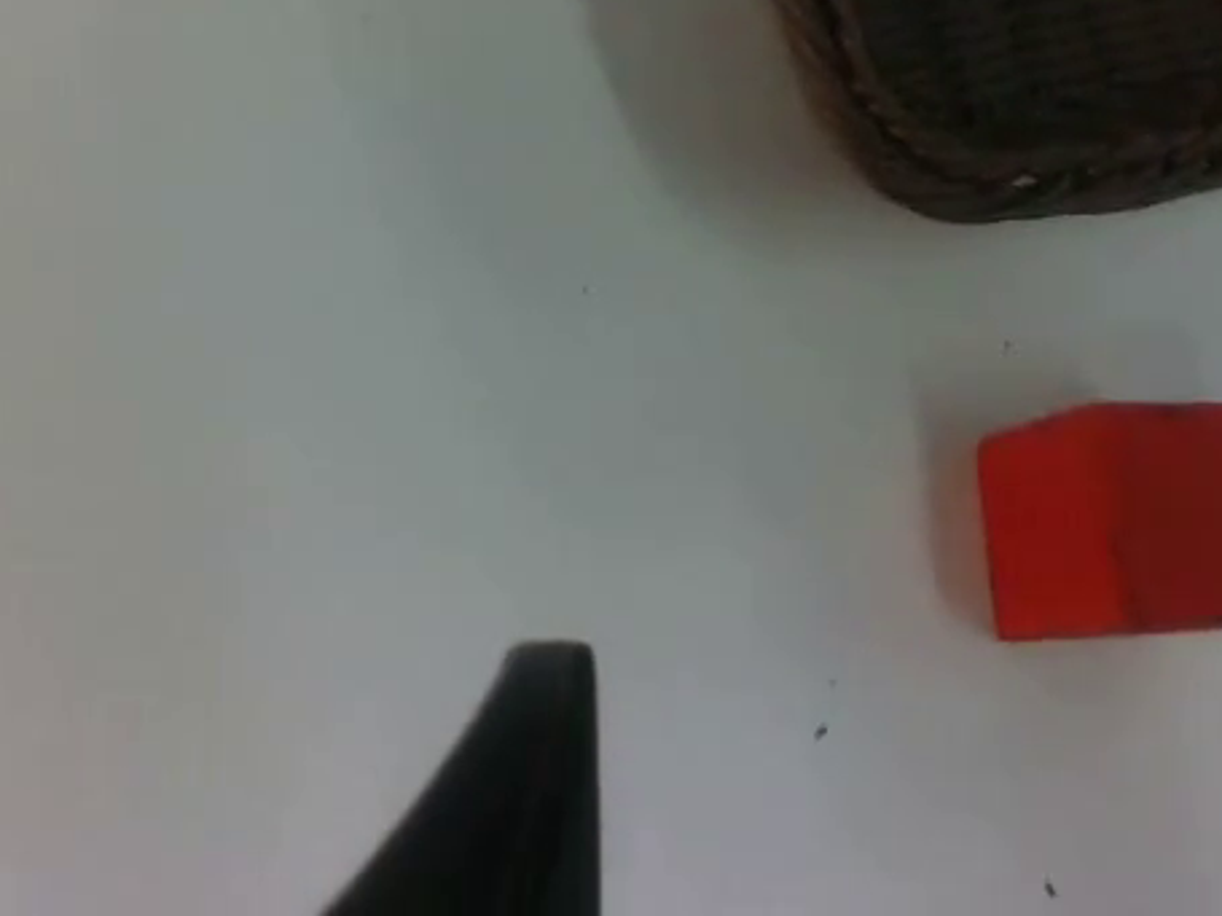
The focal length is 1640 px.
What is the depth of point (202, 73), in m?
0.36
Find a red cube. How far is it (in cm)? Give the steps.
Position in the image: (1142, 522)
Edges: (1127, 403), (1148, 633)
Apparent span = √((1148 - 1127)² + (633 - 403)²) = 231 px
Actual span ≈ 4.9 cm
Depth = focal length · actual span / apparent span = 1640 · 4.9 / 231 = 34.8 cm
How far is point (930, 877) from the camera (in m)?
0.36
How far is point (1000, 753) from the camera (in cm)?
37.7
